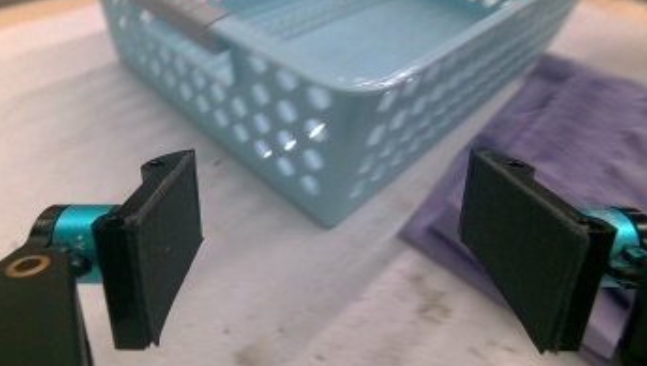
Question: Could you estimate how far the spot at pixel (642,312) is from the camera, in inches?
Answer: That's 2.7 in.

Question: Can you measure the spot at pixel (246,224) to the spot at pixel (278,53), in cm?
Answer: It's about 8.4 cm.

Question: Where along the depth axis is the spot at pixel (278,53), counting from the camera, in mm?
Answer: Estimated at 132 mm.

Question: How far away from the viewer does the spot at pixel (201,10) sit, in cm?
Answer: I'd say 14.7 cm.

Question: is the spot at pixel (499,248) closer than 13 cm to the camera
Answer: Yes

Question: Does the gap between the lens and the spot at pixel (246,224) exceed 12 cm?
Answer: Yes

